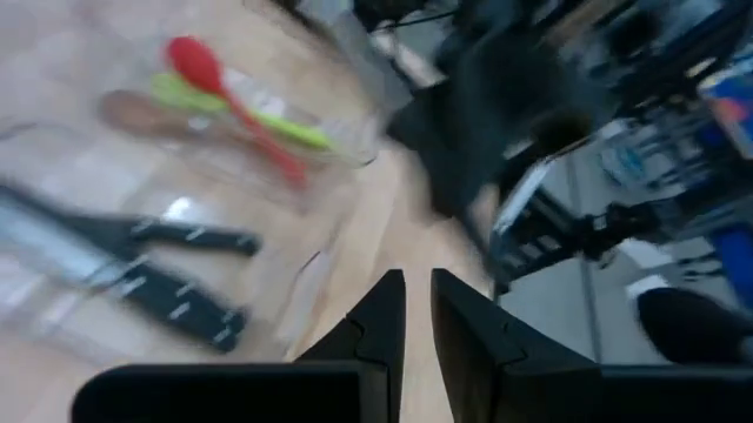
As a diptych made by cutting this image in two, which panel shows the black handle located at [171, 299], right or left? left
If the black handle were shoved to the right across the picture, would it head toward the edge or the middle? the middle
